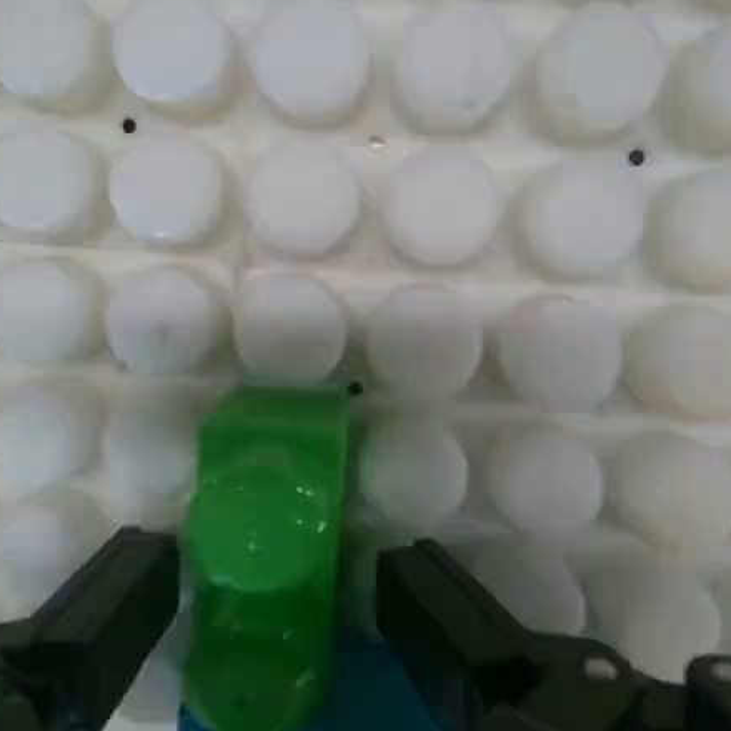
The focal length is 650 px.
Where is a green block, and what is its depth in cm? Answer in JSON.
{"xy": [265, 512], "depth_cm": 11.8}
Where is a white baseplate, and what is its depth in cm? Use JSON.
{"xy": [517, 183], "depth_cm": 15.1}
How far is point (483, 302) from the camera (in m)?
0.153
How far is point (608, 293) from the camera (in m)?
0.150
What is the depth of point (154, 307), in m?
0.152
